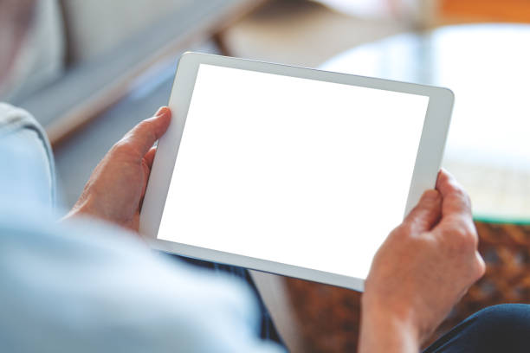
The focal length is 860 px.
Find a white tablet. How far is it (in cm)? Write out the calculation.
Pixel: (291, 167)
Endpoints: (148, 185), (442, 149)
Size in the image = √((442 - 148)² + (185 - 149)²) = 296 px
True size ≈ 25.3 cm
Depth = focal length · true size / size in the image = 860 · 25.3 / 296 = 73.5 cm
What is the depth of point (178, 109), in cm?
76.3
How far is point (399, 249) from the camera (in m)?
0.656
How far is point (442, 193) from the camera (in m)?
0.694
